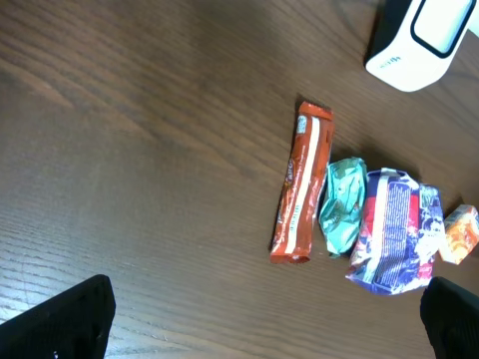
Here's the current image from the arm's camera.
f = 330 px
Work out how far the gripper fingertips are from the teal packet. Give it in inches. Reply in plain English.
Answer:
11.1 in in a straight line.
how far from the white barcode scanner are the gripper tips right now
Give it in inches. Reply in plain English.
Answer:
14.6 in.
